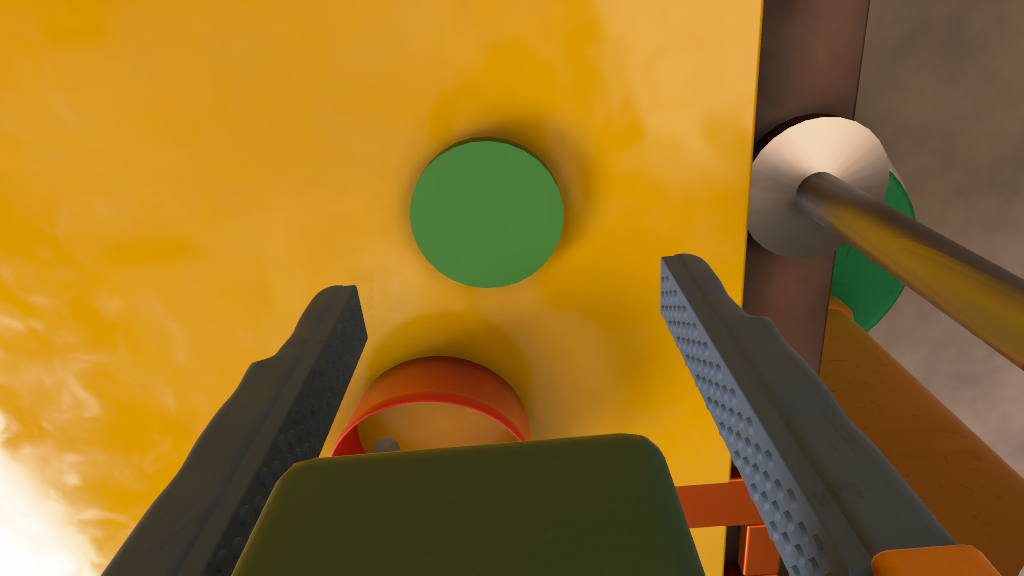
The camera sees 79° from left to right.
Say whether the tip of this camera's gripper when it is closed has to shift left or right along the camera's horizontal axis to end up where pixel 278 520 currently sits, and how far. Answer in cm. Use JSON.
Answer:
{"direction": "left", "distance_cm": 1.6}

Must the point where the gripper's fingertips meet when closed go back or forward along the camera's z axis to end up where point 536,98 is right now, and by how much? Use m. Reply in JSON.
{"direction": "forward", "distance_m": 0.101}

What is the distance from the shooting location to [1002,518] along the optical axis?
53.6 centimetres

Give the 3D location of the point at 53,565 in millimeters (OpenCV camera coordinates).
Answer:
(-286, 173, 387)

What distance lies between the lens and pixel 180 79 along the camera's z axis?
0.265 metres

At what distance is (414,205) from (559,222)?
6.6 centimetres

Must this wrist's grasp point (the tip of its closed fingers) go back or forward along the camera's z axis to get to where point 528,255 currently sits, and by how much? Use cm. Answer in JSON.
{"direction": "forward", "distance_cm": 12.1}

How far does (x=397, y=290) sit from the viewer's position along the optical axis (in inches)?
12.14

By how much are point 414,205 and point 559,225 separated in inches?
2.61

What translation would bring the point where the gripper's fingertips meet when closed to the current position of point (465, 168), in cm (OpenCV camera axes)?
(-2.0, -5.5, 10.4)

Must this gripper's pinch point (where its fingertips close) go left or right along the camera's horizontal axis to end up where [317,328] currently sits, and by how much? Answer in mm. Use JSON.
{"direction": "left", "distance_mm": 45}

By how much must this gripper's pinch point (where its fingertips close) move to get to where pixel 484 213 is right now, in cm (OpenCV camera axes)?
(-1.2, -3.6, 11.2)

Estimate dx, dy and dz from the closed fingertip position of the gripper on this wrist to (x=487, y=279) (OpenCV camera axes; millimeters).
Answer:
(-11, -7, 126)

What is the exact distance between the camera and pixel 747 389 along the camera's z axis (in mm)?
107

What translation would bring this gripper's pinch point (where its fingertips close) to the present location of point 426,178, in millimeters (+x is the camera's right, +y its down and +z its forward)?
(-37, -51, 105)

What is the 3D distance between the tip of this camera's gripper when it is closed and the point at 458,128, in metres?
0.131

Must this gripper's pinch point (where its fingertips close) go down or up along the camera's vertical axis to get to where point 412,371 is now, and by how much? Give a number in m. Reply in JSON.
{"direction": "down", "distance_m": 0.039}

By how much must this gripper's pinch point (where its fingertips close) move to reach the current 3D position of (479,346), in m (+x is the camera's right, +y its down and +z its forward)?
(-0.016, 0.028, 0.154)

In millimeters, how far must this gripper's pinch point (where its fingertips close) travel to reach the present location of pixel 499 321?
148

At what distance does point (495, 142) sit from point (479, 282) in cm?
6.7
